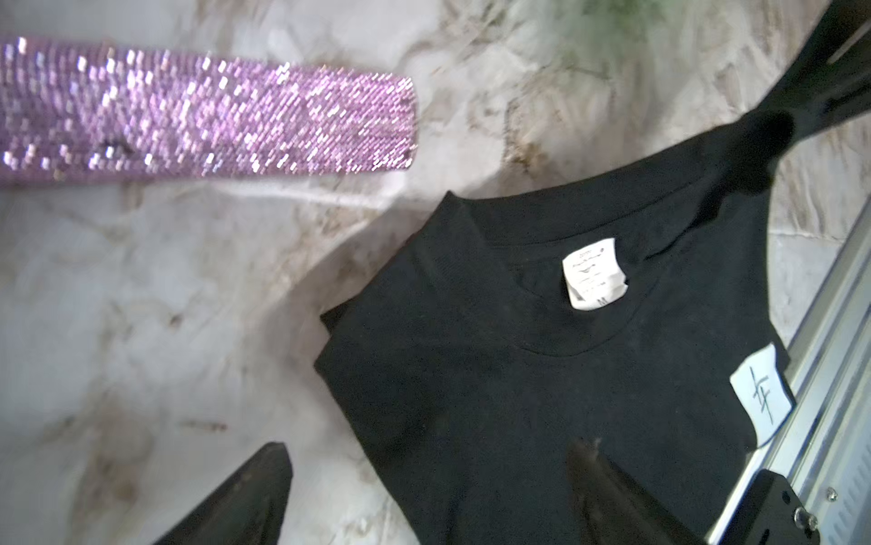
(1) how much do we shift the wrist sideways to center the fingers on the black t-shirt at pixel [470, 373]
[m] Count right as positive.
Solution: 0.017
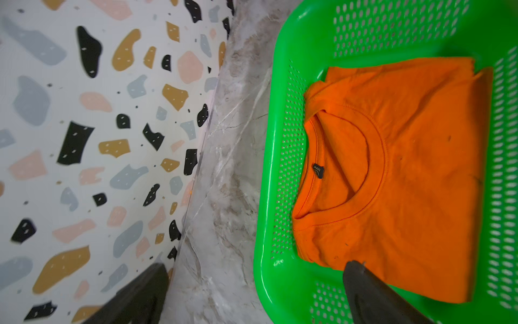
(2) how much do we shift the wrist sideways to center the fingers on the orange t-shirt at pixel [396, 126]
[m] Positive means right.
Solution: 0.164
